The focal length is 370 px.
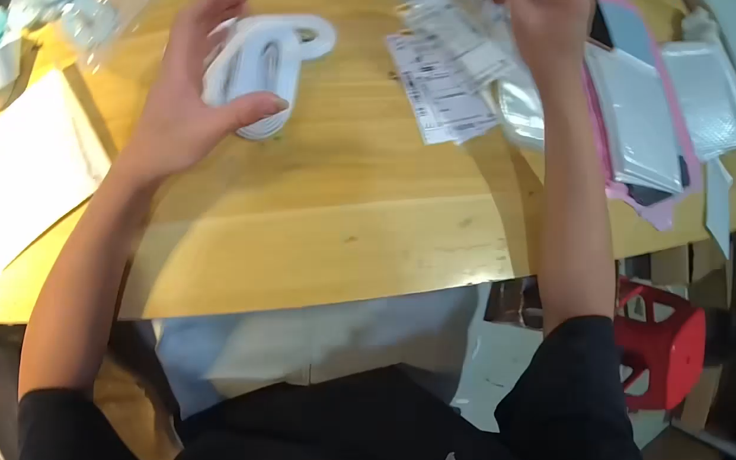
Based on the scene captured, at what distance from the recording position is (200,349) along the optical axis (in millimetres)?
413

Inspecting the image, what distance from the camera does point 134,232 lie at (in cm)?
26.4

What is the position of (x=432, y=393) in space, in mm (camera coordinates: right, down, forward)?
(97, 225, 469)

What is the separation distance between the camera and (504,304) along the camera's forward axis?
0.654 meters

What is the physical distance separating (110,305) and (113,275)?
33 mm

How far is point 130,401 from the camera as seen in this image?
59.4 centimetres

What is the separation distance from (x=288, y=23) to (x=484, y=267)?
0.313 meters

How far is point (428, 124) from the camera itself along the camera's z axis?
35.6 cm

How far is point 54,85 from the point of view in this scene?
270 mm

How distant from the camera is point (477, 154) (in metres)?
0.363

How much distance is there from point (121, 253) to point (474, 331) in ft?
3.528

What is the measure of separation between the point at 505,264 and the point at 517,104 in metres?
0.172

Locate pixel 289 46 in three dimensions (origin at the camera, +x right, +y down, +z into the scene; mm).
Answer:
(-68, -176, 311)

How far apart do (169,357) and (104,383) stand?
0.365 metres

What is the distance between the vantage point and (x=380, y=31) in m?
0.356

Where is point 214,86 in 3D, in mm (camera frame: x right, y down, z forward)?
(-140, -139, 304)

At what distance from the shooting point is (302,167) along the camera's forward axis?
0.331 metres

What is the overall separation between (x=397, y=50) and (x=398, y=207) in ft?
0.557
